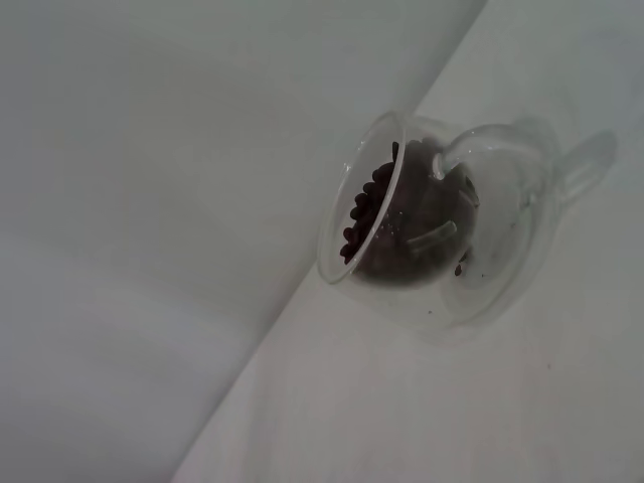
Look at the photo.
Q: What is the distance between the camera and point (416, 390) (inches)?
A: 13.2 in.
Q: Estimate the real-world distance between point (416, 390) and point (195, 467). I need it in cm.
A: Roughly 55.3 cm in a straight line.
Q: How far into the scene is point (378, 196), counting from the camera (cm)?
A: Approximately 30.9 cm.
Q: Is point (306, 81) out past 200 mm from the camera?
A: yes
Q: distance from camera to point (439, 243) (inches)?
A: 10.9 in or so.
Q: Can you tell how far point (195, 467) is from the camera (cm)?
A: Roughly 79.6 cm.
